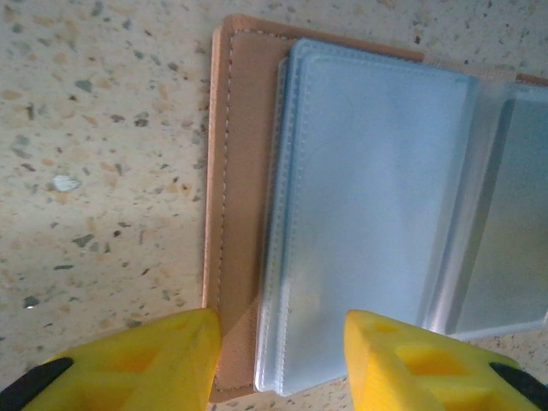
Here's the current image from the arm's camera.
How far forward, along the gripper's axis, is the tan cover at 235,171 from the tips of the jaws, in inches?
0.3 in
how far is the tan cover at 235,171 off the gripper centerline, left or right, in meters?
left by 0.011 m
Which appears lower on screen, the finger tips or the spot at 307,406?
the spot at 307,406
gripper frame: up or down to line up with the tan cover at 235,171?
up
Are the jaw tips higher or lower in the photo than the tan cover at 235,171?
lower
